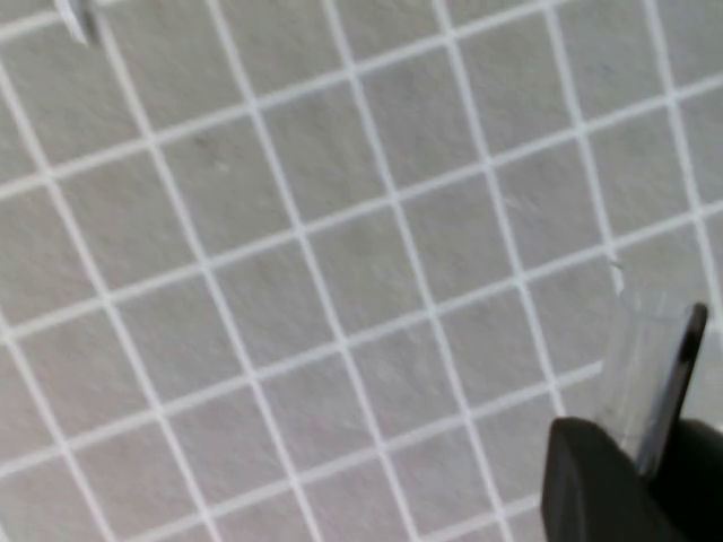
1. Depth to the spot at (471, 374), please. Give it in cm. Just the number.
28
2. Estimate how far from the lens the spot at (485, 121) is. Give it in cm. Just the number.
26
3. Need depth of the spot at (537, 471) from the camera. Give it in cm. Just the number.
29
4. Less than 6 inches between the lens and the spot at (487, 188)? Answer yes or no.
no
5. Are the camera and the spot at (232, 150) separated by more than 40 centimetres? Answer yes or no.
no
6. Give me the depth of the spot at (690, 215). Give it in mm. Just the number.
274
